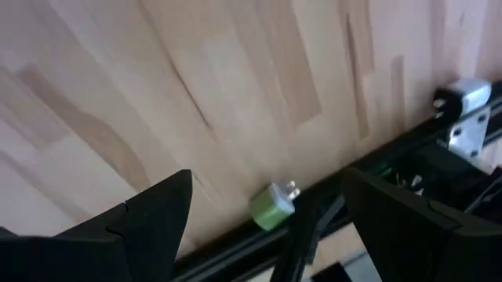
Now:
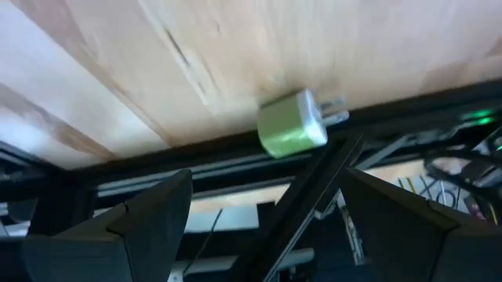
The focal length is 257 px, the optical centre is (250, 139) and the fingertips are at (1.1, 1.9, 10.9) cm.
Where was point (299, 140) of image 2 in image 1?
[277, 214]
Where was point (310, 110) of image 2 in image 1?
[278, 195]
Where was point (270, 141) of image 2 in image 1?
[260, 219]
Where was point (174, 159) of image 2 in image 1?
[201, 255]
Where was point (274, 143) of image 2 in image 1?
[264, 219]
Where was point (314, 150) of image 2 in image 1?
[289, 219]
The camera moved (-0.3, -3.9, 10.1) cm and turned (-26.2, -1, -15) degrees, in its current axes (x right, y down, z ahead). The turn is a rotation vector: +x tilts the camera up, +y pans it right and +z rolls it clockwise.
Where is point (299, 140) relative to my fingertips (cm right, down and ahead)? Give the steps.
In image 1: (277, 214)
Lens distortion: small
With the camera's turn undone = (277, 214) rotated by (26.2, 1, 15) degrees = (276, 100)
Shift in y = 100 - 140 = -40 px
Pixels from centre = 100 - 139 = -39 px
Depth = (focal length * move down - pixels from centre * move ahead) / shift = (257 * (-3.9) - (-39) * 10.1) / (-40) = (-1002.3 - (-393.9)) / (-40) = -608.4 / (-40) = 15.2 cm
Right of the camera = (x - centre x) * depth / focal length = (299 - 250) * 15.2 / 257 = 2.9 cm
Down from the camera = (y - centre y) * depth / focal length = (140 - 139) * 15.2 / 257 = 0.1 cm
From the fingertips = (right, down, depth) - fingertips = (2.9, 0.1, 15.2) - (1.1, 1.9, 10.9) = (1.8, -1.8, 4.3) cm
Between the fingers? no
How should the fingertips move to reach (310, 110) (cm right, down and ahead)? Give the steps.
In image 1: (278, 195)
Lens distortion: small
With the camera's turn undone = (278, 195) rotated by (26.2, 1, 15) degrees = (283, 83)
Shift in x = 283 - 310 = -27 px
Pixels from centre = 283 - 250 = 33 px
Depth = (focal length * move right - pixels from centre * move ahead) / shift = (257 * (-0.3) - 33 * 10.1) / (-27) = (-77.1 - 333.3) / (-27) = -410.4 / (-27) = 15.2 cm
Right of the camera = (x - centre x) * depth / focal length = (310 - 250) * 15.2 / 257 = 3.5 cm
Down from the camera = (y - centre y) * depth / focal length = (110 - 139) * 15.2 / 257 = -1.7 cm
From the fingertips = (right, down, depth) - fingertips = (3.5, -1.7, 15.2) - (1.1, 1.9, 10.9) = (2.4, -3.6, 4.3) cm
Between the fingers? no
